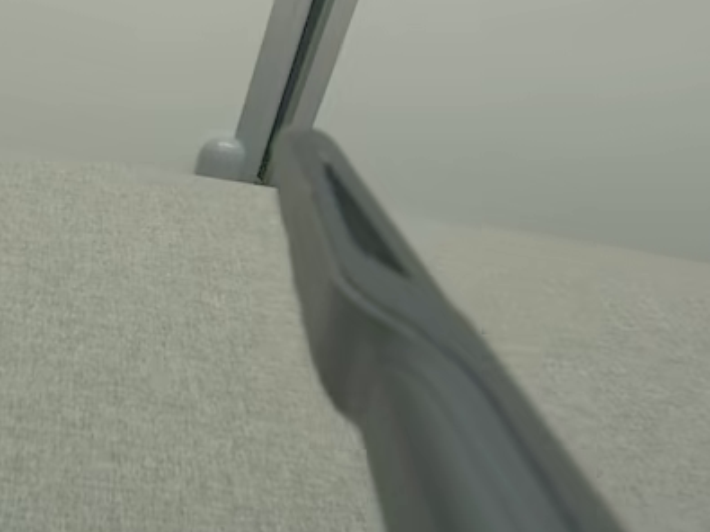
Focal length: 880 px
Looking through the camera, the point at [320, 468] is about 30 centimeters away.
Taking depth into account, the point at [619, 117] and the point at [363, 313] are 80 centimeters apart.
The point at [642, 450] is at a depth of 37 centimeters.
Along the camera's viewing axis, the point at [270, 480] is 29 centimeters out.
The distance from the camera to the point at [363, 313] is 8 centimeters.
